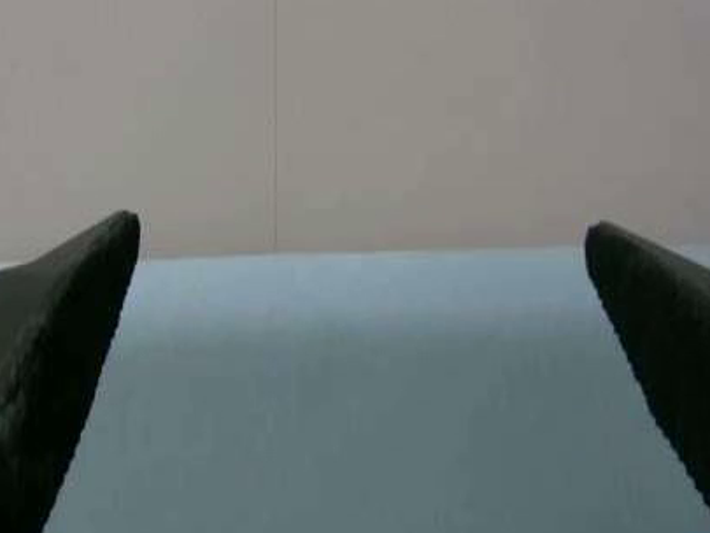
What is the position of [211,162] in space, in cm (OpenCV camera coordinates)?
(-15.4, -8.3, 59.2)

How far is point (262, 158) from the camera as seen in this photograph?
0.602 meters

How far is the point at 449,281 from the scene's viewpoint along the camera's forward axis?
530mm

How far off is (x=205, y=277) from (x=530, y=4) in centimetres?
39.9

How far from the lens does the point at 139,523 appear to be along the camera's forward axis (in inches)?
19.67

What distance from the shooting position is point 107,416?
0.488 meters

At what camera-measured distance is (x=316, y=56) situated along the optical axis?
0.584 meters

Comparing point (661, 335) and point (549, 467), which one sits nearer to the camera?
point (661, 335)

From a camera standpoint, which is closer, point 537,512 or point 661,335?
point 661,335

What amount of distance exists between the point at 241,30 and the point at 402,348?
0.285 metres

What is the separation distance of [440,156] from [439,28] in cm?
10.3

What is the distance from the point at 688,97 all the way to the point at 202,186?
0.549 m

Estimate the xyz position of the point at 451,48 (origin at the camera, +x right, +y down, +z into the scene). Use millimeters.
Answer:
(101, -174, 606)

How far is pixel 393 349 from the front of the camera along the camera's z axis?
0.516 meters

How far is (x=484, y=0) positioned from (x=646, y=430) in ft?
1.166

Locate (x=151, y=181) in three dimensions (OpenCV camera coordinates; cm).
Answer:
(-21.6, -6.8, 58.6)

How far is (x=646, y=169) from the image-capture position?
67.4 centimetres

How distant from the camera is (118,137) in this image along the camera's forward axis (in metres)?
0.568

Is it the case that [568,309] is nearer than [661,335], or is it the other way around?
[661,335]

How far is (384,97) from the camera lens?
608 mm

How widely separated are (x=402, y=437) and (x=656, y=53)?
42.9 centimetres
